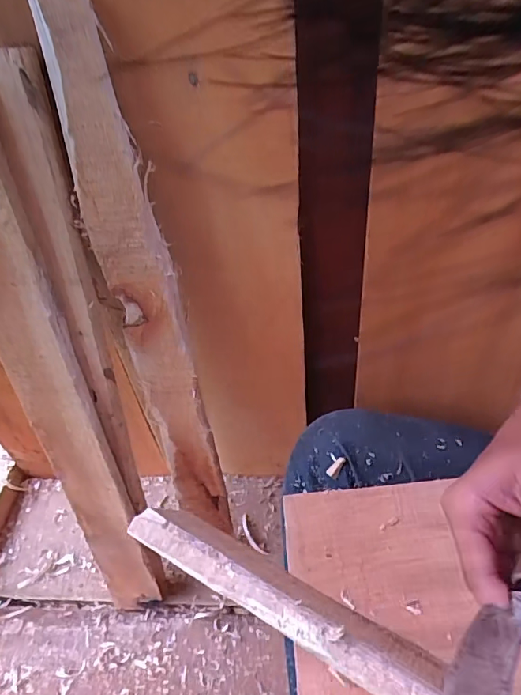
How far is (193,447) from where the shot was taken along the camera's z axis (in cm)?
46.5

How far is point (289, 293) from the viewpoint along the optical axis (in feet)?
1.390

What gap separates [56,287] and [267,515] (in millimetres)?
376

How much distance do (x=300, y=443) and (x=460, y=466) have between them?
140 millimetres

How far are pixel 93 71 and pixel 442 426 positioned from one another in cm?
38.3

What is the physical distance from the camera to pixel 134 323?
15.14 inches

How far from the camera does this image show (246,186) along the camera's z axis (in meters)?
0.352

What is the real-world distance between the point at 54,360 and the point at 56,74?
19.2cm

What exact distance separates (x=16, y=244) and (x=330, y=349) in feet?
0.931

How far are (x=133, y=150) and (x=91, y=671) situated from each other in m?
0.499

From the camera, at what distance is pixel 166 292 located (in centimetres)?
36.6

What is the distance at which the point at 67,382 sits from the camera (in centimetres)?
38.5

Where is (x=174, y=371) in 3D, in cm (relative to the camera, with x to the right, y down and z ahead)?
(-7.1, 2.0, 40.8)

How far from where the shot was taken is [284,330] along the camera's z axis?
17.79 inches

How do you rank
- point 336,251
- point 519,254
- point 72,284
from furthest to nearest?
point 336,251 → point 519,254 → point 72,284

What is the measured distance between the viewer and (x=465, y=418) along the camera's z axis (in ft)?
1.624

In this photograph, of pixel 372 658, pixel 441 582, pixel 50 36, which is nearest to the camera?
pixel 372 658

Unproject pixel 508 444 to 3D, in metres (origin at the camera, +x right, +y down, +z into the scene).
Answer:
(0.140, 0.055, 0.272)

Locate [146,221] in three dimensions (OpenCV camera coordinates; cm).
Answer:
(-7.7, -8.5, 33.9)

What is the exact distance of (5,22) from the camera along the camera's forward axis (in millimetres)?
290

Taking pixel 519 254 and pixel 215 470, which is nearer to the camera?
pixel 519 254

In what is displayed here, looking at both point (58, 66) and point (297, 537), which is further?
point (297, 537)

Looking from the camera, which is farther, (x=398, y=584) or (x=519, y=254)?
(x=519, y=254)
